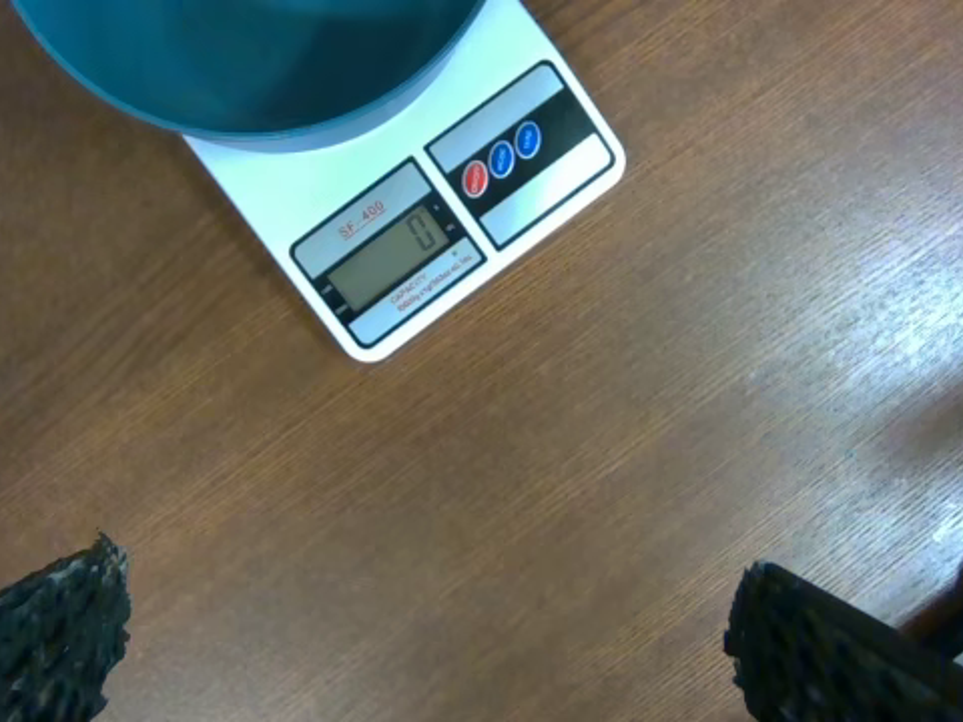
> Along the approach direction, how far must the gripper still advance to reach the blue TARE button at pixel <526, 133>? Roughly is fine. Answer in a sentence.
The gripper's remaining advance to be level with the blue TARE button at pixel <526, 133> is 230 mm.
> Where's the blue TARE button at pixel <526, 133> relative to the claw, left or right? Answer in a sentence.
To center on the blue TARE button at pixel <526, 133>, the arm must translate right.
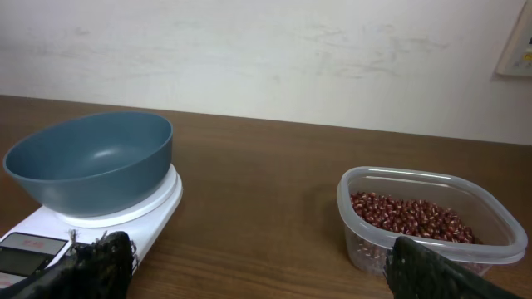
> Along the approach direction, how far must the gripper still advance to reach the scale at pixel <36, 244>? Roughly is fine. Answer in a sentence.
The gripper's remaining advance to be level with the scale is 137 mm.
> Where's the scale relative to the claw, left or right? Answer in a sentence.
To center on the scale, the arm must translate left.
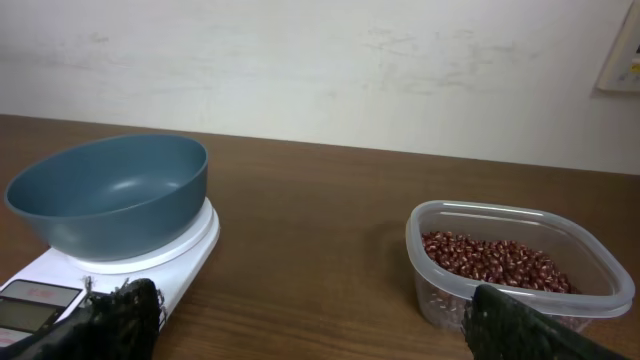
> Along the approach direction, how far must the gripper still advance to reach the scale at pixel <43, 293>? Roughly is fine. Answer in a sentence.
The gripper's remaining advance to be level with the scale is 138 mm.
> Where's the scale relative to the claw, left or right? Answer in a sentence.
To center on the scale, the arm must translate left.
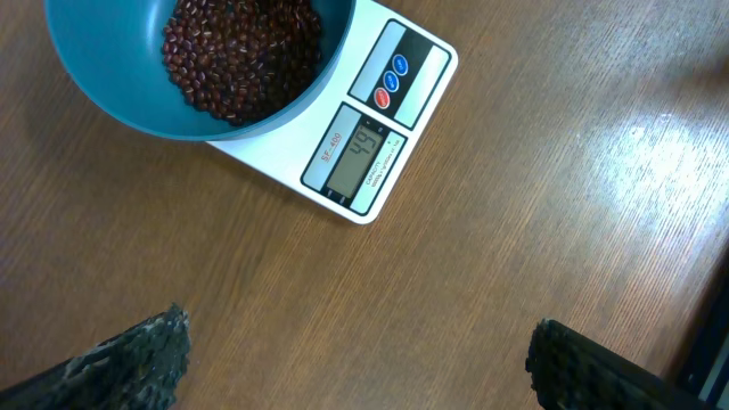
> Along the approach direction, how far must the gripper still advance to reach the scale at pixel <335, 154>? Roughly is fine. Answer in a sentence.
The gripper's remaining advance to be level with the scale is 190 mm.
> Where's the scale relative to the claw, left or right? Answer in a sentence.
To center on the scale, the arm must translate left.
